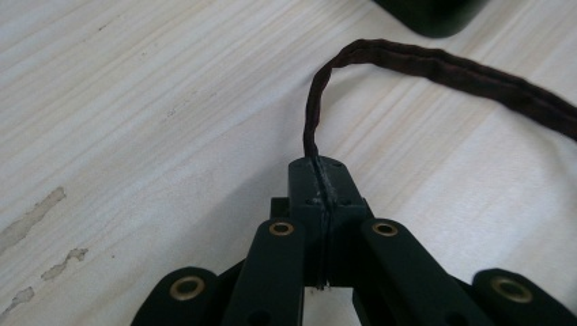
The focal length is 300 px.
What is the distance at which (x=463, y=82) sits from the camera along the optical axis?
134 mm

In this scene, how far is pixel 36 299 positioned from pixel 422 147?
165 mm

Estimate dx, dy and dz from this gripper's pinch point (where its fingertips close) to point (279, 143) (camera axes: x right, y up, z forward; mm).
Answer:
(-13, 16, 14)

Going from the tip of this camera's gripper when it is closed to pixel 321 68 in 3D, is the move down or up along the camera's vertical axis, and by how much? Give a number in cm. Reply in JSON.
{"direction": "up", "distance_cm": 5.1}

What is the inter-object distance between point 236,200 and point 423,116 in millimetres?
90

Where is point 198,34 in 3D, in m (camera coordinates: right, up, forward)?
(-0.043, 0.061, 0.140)

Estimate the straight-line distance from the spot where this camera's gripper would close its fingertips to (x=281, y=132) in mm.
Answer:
29

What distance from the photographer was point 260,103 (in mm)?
132

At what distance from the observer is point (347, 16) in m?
0.144

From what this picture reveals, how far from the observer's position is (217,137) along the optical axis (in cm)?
12.7

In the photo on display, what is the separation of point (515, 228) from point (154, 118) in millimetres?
159

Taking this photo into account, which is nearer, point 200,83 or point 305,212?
point 305,212

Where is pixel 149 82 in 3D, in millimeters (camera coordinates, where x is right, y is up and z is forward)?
(-63, 37, 133)

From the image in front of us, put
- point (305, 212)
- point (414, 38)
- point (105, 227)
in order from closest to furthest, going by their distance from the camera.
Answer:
point (305, 212) → point (105, 227) → point (414, 38)

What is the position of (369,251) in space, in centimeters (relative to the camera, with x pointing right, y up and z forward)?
(1.9, -2.1, 6.8)

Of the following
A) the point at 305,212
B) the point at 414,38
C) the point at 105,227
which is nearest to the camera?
the point at 305,212

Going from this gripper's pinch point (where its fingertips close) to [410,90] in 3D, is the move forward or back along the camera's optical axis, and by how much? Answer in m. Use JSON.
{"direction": "forward", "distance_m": 0.021}

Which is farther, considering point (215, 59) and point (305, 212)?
point (215, 59)

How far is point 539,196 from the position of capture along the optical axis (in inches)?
4.89

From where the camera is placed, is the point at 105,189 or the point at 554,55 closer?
the point at 105,189

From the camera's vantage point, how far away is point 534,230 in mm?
121

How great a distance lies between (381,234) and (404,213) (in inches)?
2.20

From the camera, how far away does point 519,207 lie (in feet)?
0.403

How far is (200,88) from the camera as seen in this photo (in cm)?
13.3

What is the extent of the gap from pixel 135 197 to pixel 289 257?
0.086m

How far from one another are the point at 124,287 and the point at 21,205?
0.182 ft

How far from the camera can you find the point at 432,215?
0.121m
